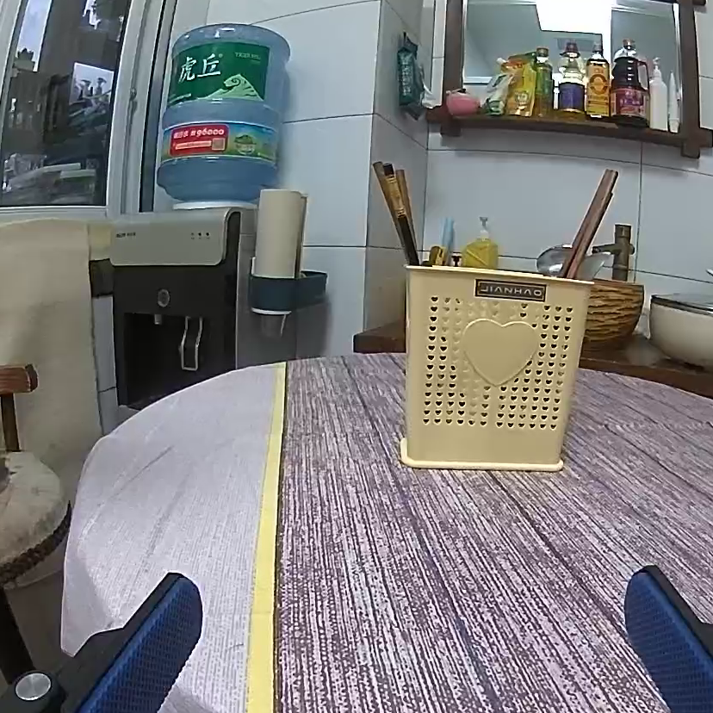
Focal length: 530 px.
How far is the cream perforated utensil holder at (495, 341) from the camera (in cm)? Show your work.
Real size: about 13.2 cm
Edge pixels: (406, 366), (575, 372)
Size in the image = sqrt((575 - 406)^2 + (372 - 366)^2) = 169 px
Depth = focal length * real size / size in the image = 530 * 13.2 / 169 = 41.4 cm
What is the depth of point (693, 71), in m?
1.032
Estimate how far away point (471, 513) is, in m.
0.345
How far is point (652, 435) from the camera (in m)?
0.521
